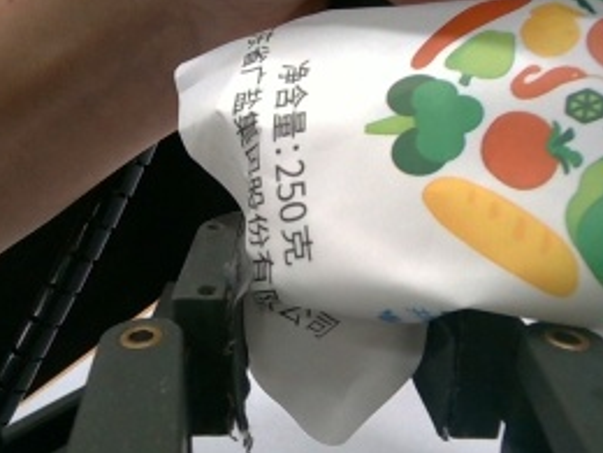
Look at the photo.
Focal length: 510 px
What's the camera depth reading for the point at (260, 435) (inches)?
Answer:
10.4 inches
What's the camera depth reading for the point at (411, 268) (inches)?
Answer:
2.9 inches
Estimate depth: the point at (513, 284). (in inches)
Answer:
2.7 inches
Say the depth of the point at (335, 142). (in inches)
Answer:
2.9 inches
